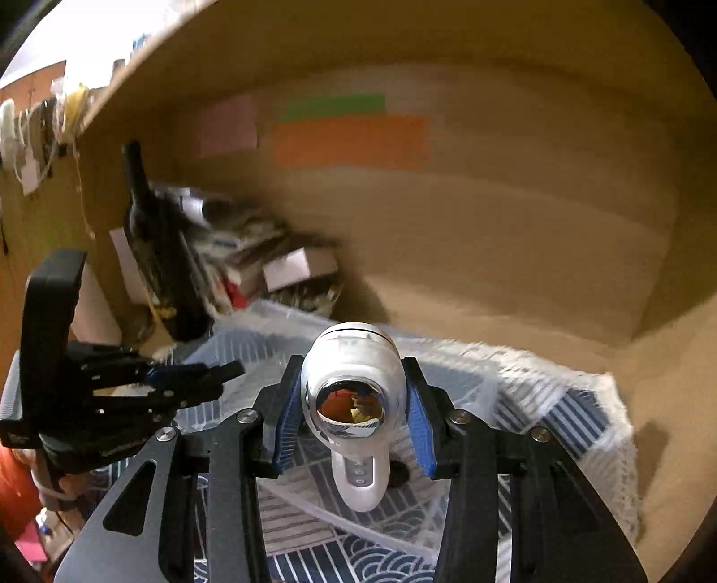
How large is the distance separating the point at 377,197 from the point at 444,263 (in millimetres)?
110

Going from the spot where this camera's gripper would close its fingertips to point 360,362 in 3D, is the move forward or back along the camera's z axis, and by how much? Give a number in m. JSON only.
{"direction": "back", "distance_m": 0.030}

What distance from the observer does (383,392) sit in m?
0.096

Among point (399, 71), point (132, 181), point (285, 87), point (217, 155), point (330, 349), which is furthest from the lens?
point (217, 155)

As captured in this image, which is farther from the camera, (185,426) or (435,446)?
(185,426)

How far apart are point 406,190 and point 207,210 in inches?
9.10

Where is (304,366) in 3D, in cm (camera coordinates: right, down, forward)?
(-1.9, 2.7, 10.7)

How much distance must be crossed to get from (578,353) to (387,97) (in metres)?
0.387

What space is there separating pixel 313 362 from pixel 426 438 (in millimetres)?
51

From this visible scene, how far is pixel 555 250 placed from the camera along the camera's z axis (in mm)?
236

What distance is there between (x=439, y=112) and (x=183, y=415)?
41.0cm

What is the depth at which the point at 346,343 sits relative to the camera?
0.108 metres

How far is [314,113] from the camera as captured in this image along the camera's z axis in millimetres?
276

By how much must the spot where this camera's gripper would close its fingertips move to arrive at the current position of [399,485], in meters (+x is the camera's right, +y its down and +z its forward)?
(0.037, 0.116, 0.057)

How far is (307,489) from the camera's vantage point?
0.611 ft

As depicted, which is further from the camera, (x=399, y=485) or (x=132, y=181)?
(x=132, y=181)

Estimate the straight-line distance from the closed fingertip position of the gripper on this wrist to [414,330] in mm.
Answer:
260

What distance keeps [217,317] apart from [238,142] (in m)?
0.260

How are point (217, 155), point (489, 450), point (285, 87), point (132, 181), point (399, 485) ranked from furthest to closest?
point (217, 155), point (285, 87), point (132, 181), point (399, 485), point (489, 450)

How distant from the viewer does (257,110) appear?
300 millimetres

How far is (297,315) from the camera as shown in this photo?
27.1 cm

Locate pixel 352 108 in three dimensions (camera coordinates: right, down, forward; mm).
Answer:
(0, -211, 256)

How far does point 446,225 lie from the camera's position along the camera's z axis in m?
0.285

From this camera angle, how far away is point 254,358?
0.311 metres

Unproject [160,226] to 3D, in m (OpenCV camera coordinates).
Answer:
(-0.234, -0.088, 0.272)

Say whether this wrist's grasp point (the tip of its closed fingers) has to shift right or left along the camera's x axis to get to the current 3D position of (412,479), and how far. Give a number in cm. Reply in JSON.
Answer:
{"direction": "right", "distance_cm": 4.9}

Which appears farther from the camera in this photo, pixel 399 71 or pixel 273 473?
pixel 399 71
